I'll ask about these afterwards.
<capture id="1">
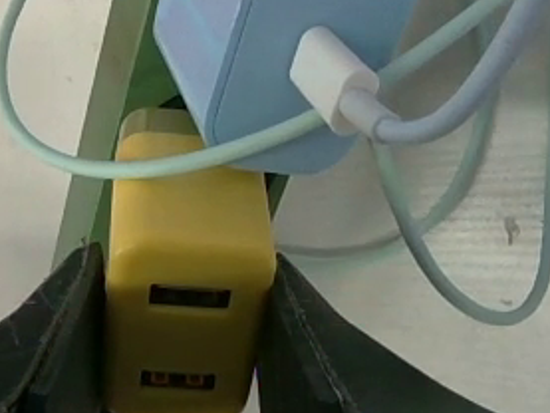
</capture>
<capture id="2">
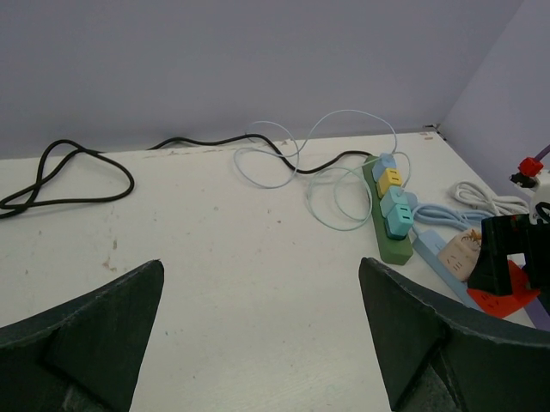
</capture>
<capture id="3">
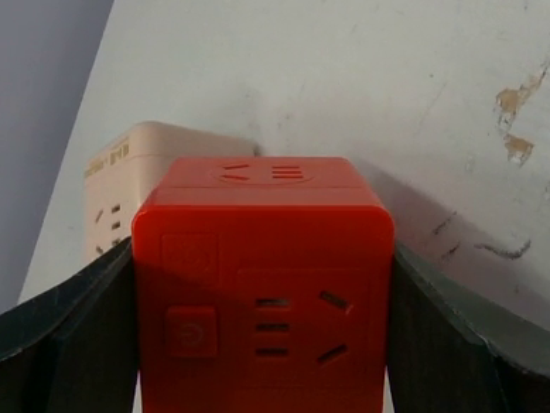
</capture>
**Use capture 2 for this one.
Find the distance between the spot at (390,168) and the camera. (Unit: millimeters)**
About 604 millimeters from the camera.

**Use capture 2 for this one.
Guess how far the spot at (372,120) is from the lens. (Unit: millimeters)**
About 821 millimeters from the camera.

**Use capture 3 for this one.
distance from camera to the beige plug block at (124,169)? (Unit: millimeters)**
Depth: 200 millimeters.

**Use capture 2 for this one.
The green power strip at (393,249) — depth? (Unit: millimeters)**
It's 543 millimeters away.

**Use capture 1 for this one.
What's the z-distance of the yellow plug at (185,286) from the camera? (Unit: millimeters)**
It's about 122 millimeters away.

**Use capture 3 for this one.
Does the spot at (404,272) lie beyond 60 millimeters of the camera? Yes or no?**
Yes.

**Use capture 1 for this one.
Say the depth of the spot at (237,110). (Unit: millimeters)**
It's roughly 120 millimeters from the lens.

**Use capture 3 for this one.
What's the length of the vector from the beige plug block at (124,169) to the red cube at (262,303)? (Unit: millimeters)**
Just about 97 millimeters.

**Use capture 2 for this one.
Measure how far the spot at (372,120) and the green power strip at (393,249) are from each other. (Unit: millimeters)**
~400 millimeters

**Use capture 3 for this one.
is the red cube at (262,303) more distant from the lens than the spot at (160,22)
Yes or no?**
No.

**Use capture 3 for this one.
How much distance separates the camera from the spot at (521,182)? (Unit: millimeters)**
Roughly 149 millimeters from the viewpoint.

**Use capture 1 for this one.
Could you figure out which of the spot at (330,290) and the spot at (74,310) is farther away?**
That's the spot at (330,290).

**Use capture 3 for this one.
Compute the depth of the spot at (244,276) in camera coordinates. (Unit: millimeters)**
Roughly 124 millimeters from the viewpoint.

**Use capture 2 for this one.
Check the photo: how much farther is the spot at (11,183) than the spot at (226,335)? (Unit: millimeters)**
Around 78 millimeters, I think.

